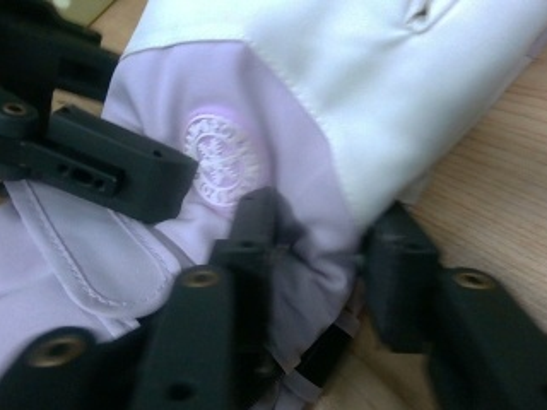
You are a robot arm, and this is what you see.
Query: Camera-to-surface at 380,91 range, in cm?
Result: 8.3
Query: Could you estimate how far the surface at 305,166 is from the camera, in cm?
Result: 9.3
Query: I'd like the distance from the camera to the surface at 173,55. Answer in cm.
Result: 9.2
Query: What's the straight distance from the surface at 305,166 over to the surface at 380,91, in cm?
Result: 2.5
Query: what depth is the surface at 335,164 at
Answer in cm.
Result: 8.8
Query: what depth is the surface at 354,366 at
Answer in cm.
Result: 10.8
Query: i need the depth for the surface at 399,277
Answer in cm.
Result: 7.4
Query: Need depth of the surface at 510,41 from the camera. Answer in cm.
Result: 7.2
